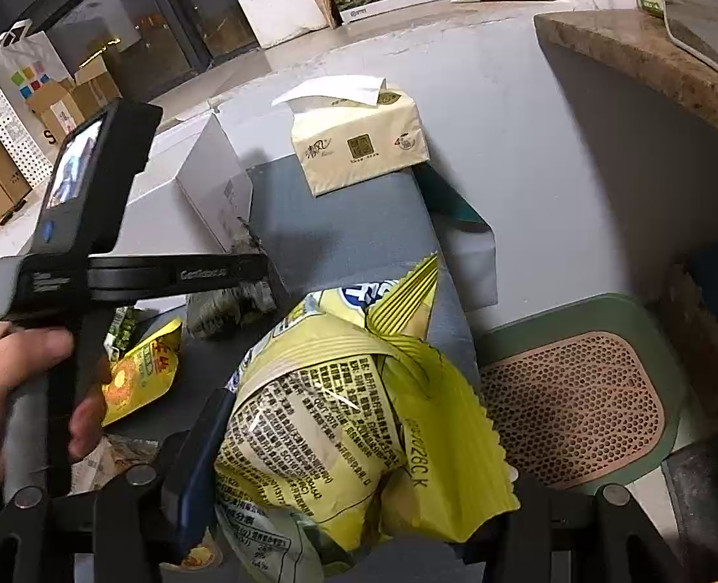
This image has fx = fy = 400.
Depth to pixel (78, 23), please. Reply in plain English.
The range from the camera to pixel (78, 23) is 72.7 centimeters.
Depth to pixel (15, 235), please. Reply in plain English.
The range from the camera to pixel (15, 235) is 56.9 centimeters.
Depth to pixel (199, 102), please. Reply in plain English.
The range from the camera to pixel (199, 102) is 48.2 centimeters.
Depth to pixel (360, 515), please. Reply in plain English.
The range from the camera to pixel (360, 515) is 8.6 centimeters.
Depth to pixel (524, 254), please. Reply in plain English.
The range from the camera to pixel (524, 254) is 68.5 centimeters.
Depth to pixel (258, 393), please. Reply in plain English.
The range from the camera to pixel (258, 393) is 8.9 centimeters.
